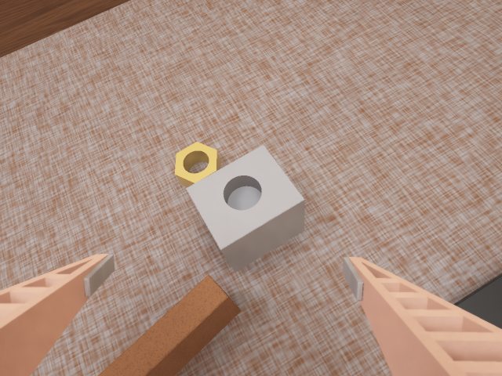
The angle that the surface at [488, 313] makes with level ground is 0°.
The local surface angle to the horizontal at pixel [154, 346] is 0°.
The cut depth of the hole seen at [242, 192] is 0.02 meters.
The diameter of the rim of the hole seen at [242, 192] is 0.03 meters.
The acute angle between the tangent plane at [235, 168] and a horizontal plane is 0°.
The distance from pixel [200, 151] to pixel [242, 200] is 0.08 meters.
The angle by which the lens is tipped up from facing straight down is 28°.
